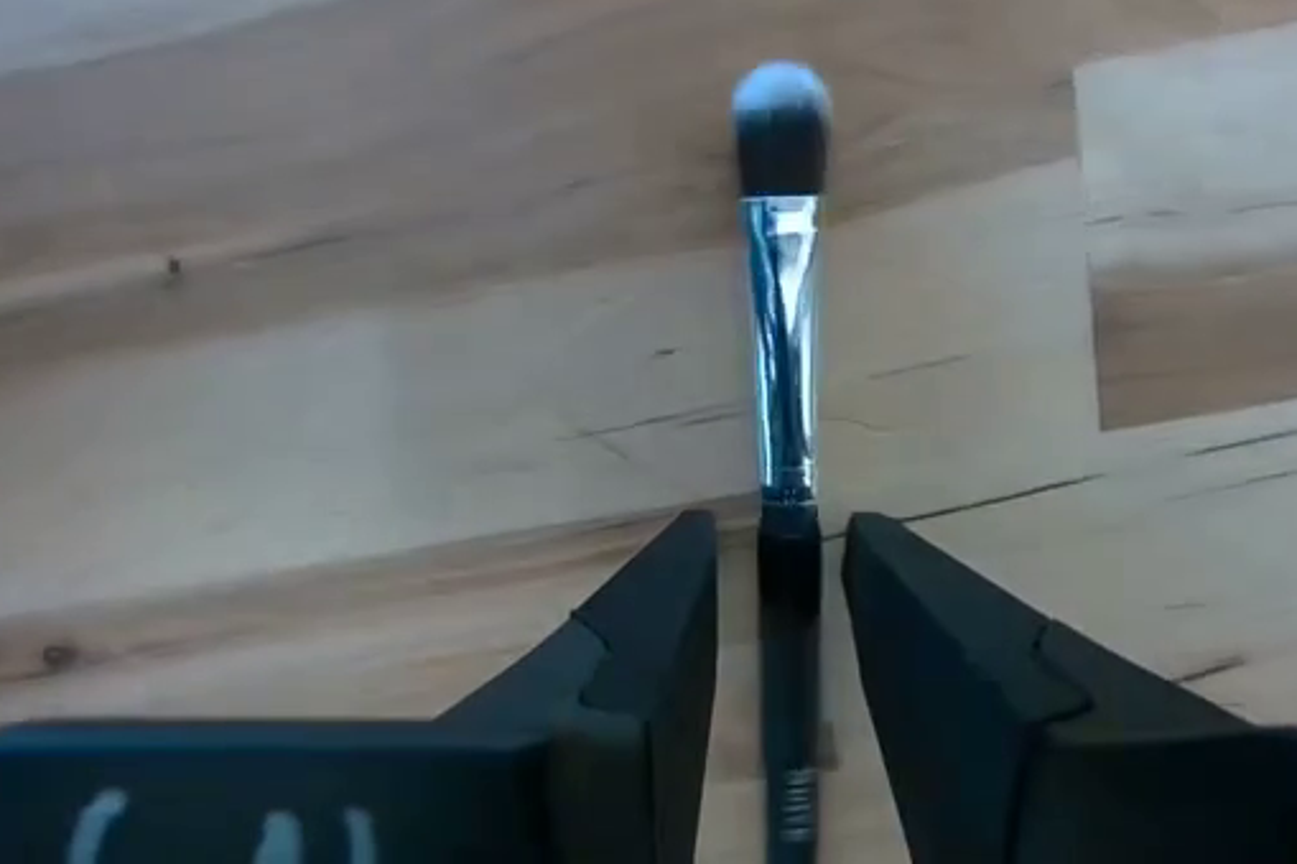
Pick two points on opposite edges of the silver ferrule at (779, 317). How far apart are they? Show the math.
True size: about 3.5 cm
Opposite edges: (779, 197), (779, 503)
Size in the image = 503 - 197 = 306 px
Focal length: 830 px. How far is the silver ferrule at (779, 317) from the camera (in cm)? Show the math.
Depth = focal length * true size / size in the image = 830 * 3.5 / 306 = 9.5 cm
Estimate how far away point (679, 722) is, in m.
0.068
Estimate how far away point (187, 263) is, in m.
0.097
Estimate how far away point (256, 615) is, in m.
0.110
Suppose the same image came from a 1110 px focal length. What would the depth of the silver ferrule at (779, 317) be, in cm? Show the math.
Depth = focal length * true size / size in the image = 1110 * 3.5 / 306 = 12.7 cm
